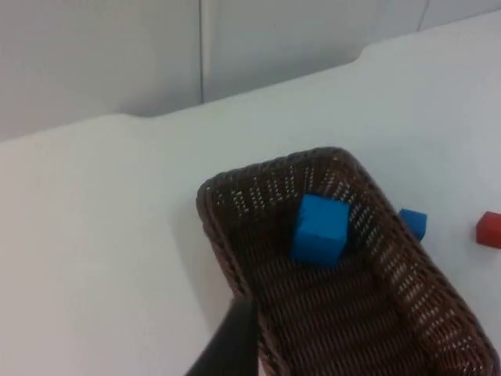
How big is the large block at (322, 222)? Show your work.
Actual size ~ 7.1 cm
Edges: (315, 264), (327, 198)
Size in pixels = sqrt((327 - 315)**2 + (264 - 198)**2) = 67 px
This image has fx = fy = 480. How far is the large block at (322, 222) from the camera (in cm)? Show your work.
Distance = focal length * actual size / size in pixels = 480 * 7.1 / 67 = 50.9 cm
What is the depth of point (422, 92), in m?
0.748
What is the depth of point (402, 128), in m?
0.692
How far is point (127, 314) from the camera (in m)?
0.482
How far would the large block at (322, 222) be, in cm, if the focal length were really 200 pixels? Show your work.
Distance = focal length * actual size / size in pixels = 200 * 7.1 / 67 = 21.2 cm
